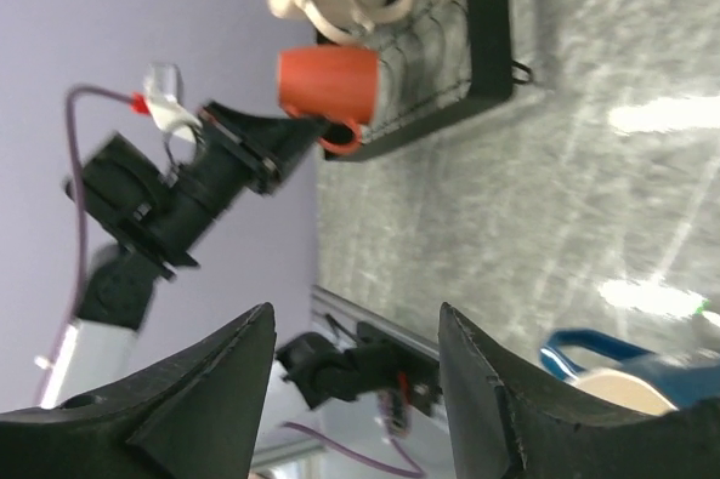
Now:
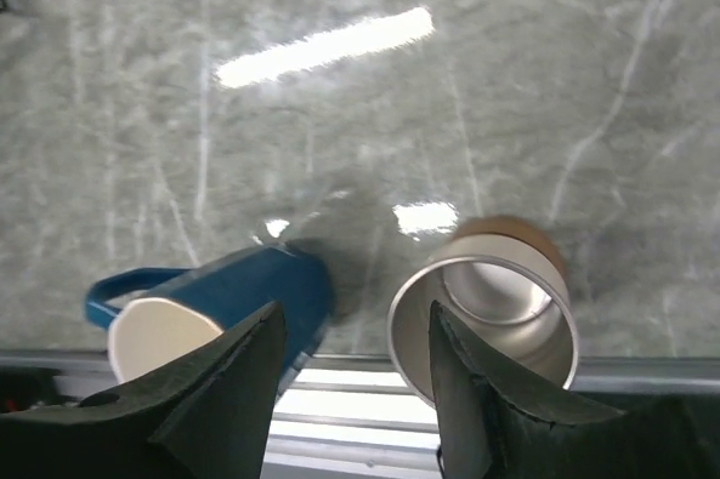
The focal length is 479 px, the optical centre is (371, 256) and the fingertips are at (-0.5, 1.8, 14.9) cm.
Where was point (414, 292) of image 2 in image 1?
out of view
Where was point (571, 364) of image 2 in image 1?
out of view
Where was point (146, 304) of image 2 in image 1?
[622, 380]
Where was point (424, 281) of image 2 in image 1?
out of view
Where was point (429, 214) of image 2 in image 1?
out of view
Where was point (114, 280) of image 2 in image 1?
[568, 333]
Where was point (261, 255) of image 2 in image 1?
out of view
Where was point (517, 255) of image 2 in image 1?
out of view
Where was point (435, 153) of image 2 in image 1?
out of view
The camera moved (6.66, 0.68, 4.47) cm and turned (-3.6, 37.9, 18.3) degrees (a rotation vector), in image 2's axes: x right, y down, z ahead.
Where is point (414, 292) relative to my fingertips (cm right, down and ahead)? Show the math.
In image 1: out of view, so can't triangulate
Estimated depth ≈ 21.6 cm
Right of the camera = (x − centre x) × depth / focal length = (414 − 371) × 21.6 / 479 = 1.9 cm
Down from the camera = (y − centre y) × depth / focal length = (292 − 256) × 21.6 / 479 = 1.6 cm
From the fingertips = (right, down, depth) − fingertips = (1.9, 1.6, 21.6) − (-0.5, 1.8, 14.9) = (2.4, -0.2, 6.7) cm
Would the fingertips close on that exact spot? no
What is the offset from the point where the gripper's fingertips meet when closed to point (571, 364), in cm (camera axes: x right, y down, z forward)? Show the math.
In image 1: out of view, so can't triangulate
Estimated depth ≈ 18.1 cm
Right of the camera = (x − centre x) × depth / focal length = (571 − 371) × 18.1 / 479 = 7.6 cm
Down from the camera = (y − centre y) × depth / focal length = (364 − 256) × 18.1 / 479 = 4.1 cm
From the fingertips = (right, down, depth) − fingertips = (7.6, 4.1, 18.1) − (-0.5, 1.8, 14.9) = (8.1, 2.3, 3.2) cm
Would the fingertips close on that exact spot? no
